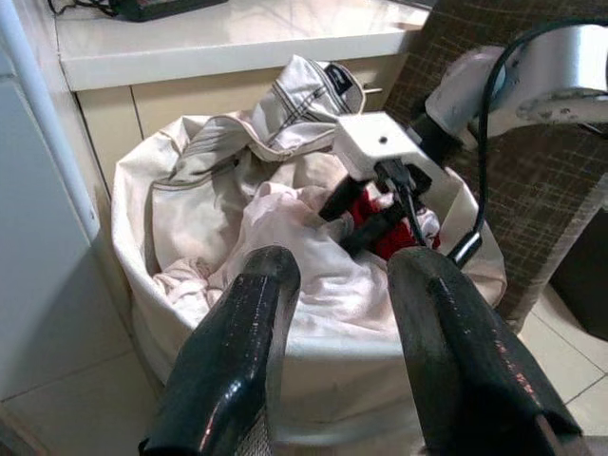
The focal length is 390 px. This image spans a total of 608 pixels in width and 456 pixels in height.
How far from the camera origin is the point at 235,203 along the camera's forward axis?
0.430 meters

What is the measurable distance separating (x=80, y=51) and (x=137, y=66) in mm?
62

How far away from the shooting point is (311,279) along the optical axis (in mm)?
323

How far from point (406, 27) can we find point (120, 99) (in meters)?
0.556

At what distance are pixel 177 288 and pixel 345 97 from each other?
0.319 metres

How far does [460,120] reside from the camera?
0.296m

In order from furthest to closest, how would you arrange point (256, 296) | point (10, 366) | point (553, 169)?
point (553, 169)
point (10, 366)
point (256, 296)

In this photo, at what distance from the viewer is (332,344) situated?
0.255m

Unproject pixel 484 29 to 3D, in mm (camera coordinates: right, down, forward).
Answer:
(311, -345, 667)

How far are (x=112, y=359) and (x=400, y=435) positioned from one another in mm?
301

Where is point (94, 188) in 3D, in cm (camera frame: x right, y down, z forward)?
(-18.4, -3.3, 33.1)

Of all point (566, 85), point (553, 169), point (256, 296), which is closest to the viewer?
point (256, 296)

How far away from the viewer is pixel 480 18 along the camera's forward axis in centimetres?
67.1

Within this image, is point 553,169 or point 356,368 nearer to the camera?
point 356,368

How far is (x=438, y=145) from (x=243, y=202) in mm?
218

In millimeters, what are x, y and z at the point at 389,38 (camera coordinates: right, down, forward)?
(155, -358, 726)

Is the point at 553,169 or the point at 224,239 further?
the point at 553,169

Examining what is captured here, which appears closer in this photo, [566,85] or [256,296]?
[256,296]

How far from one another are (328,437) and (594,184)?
48.2 centimetres

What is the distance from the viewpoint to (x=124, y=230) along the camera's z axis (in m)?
0.288

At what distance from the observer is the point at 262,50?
56.6cm

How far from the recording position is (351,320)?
0.297 meters

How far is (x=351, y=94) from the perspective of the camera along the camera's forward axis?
48.0 centimetres
